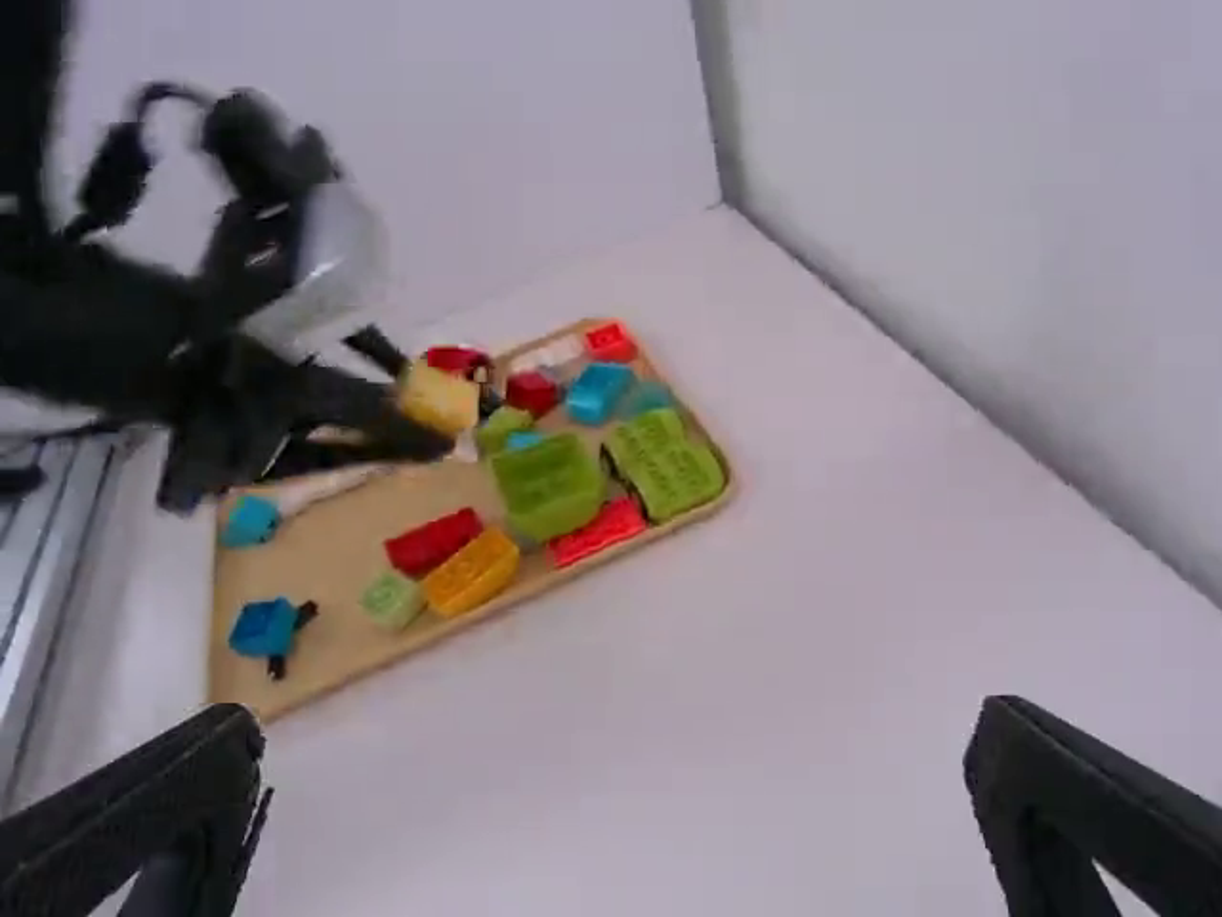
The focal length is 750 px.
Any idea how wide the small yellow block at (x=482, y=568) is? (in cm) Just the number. 3.8
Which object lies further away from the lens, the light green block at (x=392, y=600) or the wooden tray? wooden tray
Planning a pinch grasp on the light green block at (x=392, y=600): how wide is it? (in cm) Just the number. 3.3
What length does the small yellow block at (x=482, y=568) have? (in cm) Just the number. 6.5
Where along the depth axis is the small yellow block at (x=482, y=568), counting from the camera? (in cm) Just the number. 48.8
